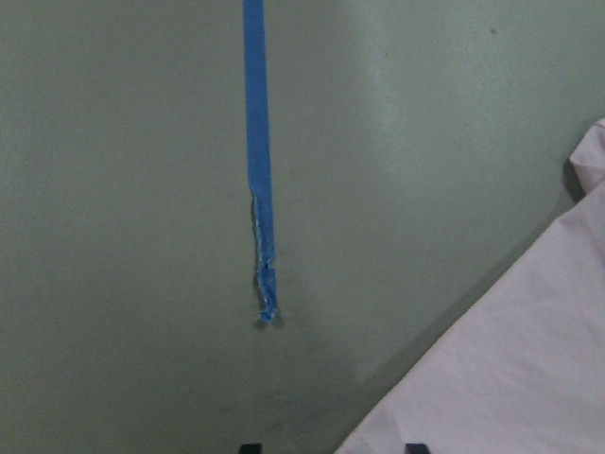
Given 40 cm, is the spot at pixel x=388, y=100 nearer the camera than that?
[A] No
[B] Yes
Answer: [B] Yes
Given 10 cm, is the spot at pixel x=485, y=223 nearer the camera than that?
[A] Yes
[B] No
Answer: [B] No
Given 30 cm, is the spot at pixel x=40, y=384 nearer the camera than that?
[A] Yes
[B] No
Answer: [A] Yes
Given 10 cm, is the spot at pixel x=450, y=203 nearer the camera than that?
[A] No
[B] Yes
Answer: [A] No
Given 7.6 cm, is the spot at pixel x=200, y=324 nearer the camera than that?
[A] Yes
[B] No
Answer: [B] No
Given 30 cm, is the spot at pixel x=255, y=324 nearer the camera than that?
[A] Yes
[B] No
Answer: [A] Yes
